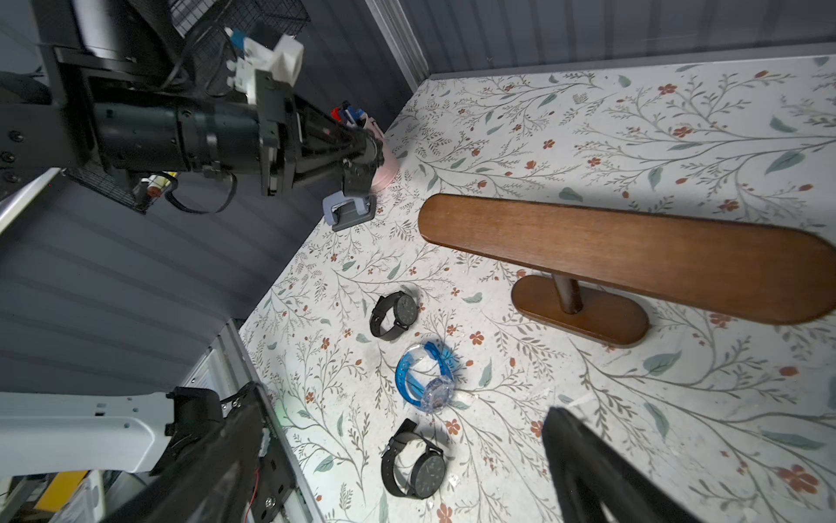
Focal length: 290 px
1. What left-right and up-down translation of the end effector aligns it with the round dark dial @ (431, 473), leaving depth alone?
1) right: 0.03 m / up: 0.23 m
2) left: 0.03 m / up: 0.23 m
3) right: 0.03 m / down: 0.23 m
4) left: 0.03 m / down: 0.23 m
3
2. Would the gripper have to move left or right to meet the black watch @ (399, 302)?
1) left
2) right
1
3. Going 0.2 m along the direction the fingers point: short of the black watch @ (399, 302) still?
1) No
2) Yes
2
4. how far forward must the claw go to be level with the round dark dial @ (431, 473)
1) 0.11 m
2) 0.04 m
3) 0.07 m
1
